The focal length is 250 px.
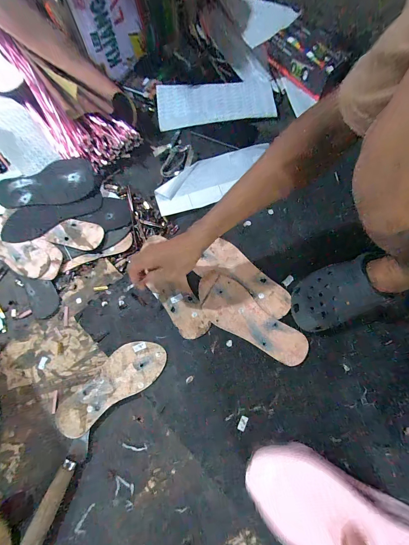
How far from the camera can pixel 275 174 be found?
38.8 centimetres

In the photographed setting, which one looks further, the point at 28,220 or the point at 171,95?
the point at 171,95

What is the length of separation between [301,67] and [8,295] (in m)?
0.856

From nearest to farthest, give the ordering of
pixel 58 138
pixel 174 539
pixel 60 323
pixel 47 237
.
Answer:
pixel 174 539
pixel 60 323
pixel 47 237
pixel 58 138

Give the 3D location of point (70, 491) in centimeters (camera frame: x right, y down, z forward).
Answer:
(-23.0, 38.0, 37.7)

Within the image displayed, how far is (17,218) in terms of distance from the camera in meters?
0.588

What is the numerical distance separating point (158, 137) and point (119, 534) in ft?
2.679

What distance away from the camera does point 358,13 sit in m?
0.609

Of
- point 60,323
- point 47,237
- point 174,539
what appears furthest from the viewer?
point 47,237

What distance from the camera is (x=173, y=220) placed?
583 mm

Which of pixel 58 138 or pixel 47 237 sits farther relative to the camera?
pixel 58 138

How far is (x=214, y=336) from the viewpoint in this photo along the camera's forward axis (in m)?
0.479

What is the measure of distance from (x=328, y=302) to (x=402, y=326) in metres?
0.120

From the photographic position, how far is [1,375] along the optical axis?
461 mm

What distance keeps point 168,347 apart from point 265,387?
0.196 metres

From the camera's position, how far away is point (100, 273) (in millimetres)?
531

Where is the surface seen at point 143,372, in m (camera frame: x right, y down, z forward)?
(-0.116, 0.193, 0.450)

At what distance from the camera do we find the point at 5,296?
52.6 centimetres

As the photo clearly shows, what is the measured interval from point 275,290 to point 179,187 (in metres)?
0.321

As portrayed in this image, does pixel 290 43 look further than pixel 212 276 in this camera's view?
Yes

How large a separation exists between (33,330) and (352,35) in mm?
913

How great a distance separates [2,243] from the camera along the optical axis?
0.566 meters

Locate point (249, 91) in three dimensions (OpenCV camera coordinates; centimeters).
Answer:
(11.1, -44.8, 72.5)
